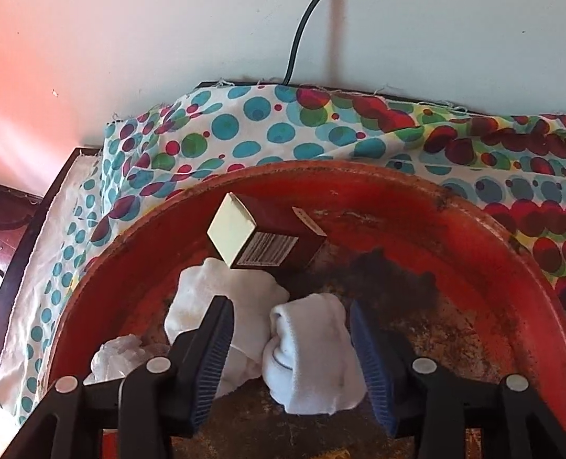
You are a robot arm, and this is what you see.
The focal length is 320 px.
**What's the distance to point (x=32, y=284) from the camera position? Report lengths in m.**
Around 0.398 meters.

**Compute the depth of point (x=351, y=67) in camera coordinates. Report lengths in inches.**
About 10.7 inches from the camera.

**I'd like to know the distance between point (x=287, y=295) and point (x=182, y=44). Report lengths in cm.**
I'd say 28.5 centimeters.

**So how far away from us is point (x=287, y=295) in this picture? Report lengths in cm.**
Estimated at 18.3 centimeters.

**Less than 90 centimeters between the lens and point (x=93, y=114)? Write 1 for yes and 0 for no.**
1

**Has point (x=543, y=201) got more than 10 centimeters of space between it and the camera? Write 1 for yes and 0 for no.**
1

